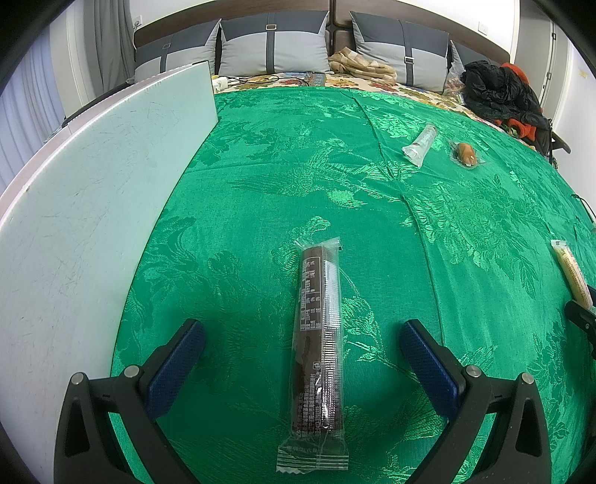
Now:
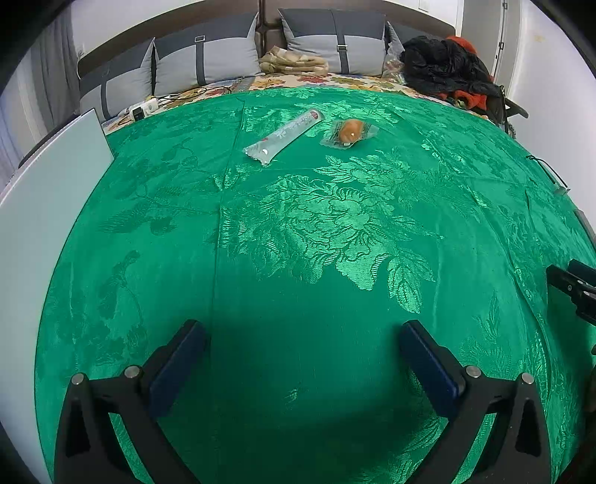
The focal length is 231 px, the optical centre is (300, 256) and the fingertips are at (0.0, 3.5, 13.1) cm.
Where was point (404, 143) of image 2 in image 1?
[498, 171]
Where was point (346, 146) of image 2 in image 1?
[468, 166]
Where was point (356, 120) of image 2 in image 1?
[469, 144]
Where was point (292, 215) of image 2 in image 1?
[456, 216]
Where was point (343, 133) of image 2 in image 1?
[465, 155]
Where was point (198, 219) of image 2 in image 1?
[385, 202]
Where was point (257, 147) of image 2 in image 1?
[413, 150]
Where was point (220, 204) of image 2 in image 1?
[400, 193]
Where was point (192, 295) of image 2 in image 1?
[411, 268]
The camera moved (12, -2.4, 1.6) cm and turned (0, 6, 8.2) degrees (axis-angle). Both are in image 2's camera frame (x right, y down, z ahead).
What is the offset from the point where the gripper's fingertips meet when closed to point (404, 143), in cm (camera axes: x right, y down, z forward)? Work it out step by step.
Match in image 1: (498, 171)
Lens distortion: too large to triangulate
Depth ~ 24.2 cm
Right of the camera ~ 13.0 cm
Down from the camera ~ -14.1 cm
Offset = (right, down, depth) - fingertips = (13.0, -14.1, 24.2) - (0.0, 3.5, 13.1) = (13.0, -17.6, 11.1) cm
If I closed now, would that point be between the fingertips? no
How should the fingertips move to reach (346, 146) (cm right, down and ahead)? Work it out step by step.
Match in image 1: (468, 166)
Lens distortion: too large to triangulate
Depth ~ 22.7 cm
Right of the camera ~ 5.0 cm
Down from the camera ~ -12.0 cm
Offset = (right, down, depth) - fingertips = (5.0, -12.0, 22.7) - (0.0, 3.5, 13.1) = (5.0, -15.5, 9.6) cm
If I closed now, would that point be between the fingertips? no
